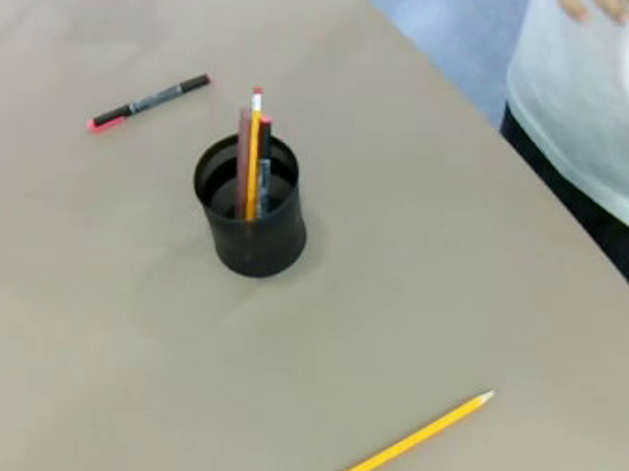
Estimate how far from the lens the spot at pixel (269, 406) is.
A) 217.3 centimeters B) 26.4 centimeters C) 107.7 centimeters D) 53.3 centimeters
D
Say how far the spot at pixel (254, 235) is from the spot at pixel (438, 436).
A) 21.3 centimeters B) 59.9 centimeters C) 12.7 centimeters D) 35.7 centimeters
A
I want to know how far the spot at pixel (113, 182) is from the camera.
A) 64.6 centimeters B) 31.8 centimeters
A
